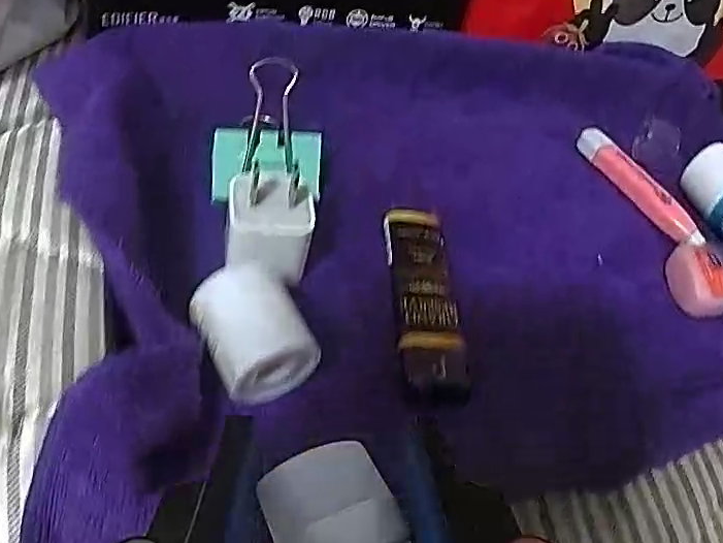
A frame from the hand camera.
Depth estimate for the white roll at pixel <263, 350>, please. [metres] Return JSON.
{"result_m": 0.171}
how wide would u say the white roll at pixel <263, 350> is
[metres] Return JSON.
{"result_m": 0.028}
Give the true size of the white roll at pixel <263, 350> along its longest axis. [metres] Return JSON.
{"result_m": 0.041}
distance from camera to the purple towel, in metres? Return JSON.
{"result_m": 0.213}
